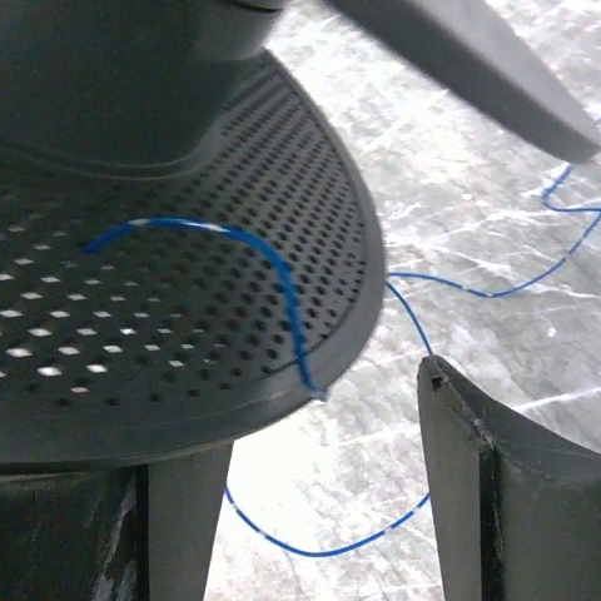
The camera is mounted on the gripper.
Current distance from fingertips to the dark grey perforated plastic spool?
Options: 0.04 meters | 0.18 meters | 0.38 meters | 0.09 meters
0.09 meters
